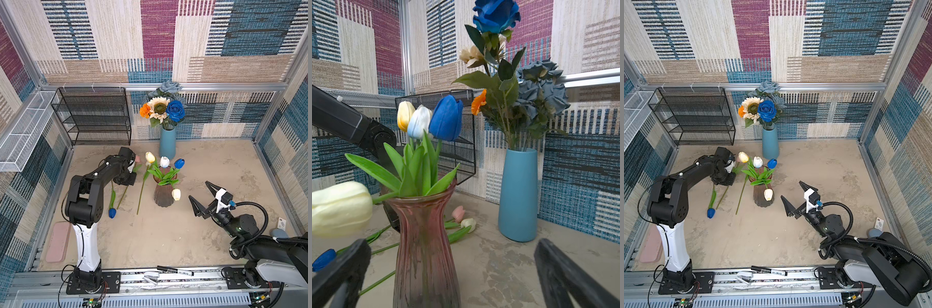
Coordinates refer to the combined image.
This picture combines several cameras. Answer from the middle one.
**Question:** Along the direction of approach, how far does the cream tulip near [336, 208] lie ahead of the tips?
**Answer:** 0.026 m

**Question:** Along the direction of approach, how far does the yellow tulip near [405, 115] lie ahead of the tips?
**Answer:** 0.198 m

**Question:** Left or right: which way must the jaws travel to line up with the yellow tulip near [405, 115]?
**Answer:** left

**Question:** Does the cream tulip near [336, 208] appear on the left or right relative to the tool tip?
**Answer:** left

